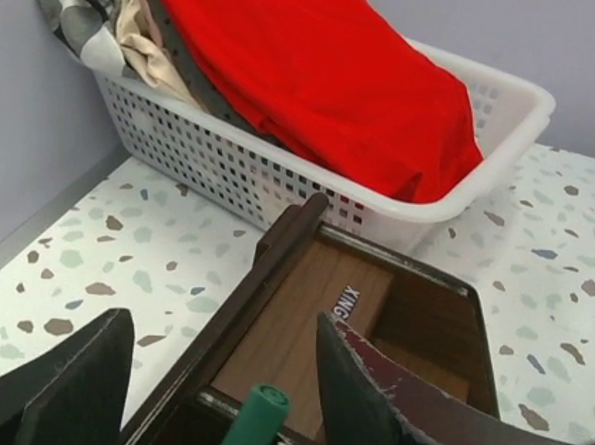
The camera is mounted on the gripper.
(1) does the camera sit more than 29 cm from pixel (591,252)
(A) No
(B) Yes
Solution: B
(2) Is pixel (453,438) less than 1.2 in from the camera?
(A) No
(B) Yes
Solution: A
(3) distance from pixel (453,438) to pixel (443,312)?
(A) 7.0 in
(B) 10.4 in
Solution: A
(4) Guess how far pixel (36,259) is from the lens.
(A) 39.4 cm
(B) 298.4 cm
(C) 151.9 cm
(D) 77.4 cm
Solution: A
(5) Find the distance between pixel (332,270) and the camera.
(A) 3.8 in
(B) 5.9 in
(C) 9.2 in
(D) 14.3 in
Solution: C
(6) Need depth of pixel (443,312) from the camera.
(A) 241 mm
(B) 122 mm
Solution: A
